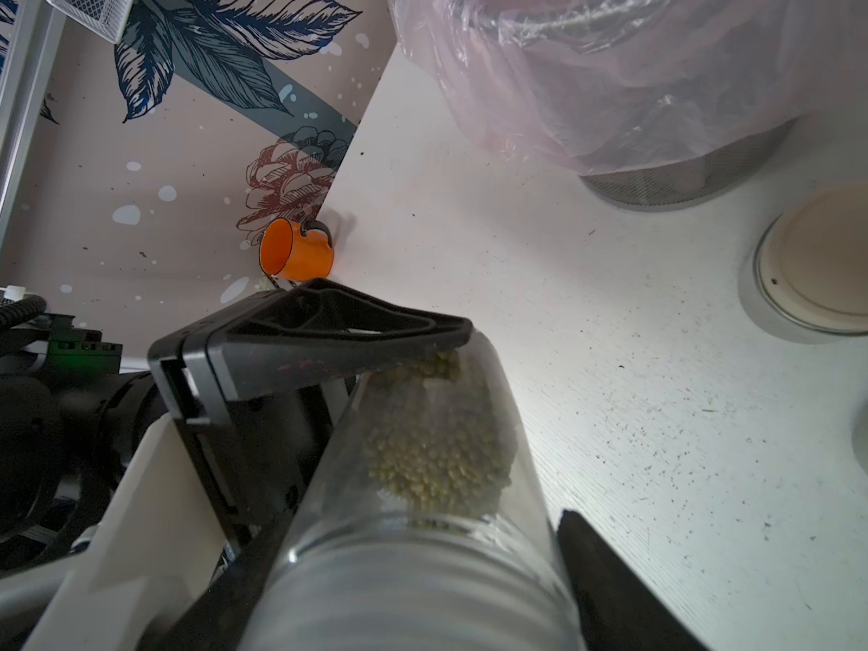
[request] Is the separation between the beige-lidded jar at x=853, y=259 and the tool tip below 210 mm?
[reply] Nope.
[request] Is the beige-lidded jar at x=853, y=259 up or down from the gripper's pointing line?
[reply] Up.
